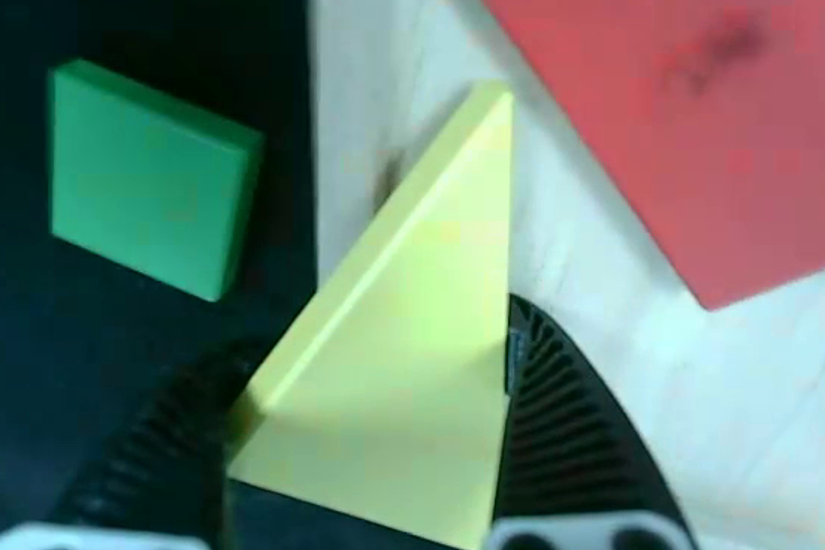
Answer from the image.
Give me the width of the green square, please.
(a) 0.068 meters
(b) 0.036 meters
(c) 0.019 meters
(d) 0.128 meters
b
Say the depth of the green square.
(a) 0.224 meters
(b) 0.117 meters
b
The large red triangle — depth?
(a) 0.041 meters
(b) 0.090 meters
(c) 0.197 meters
b
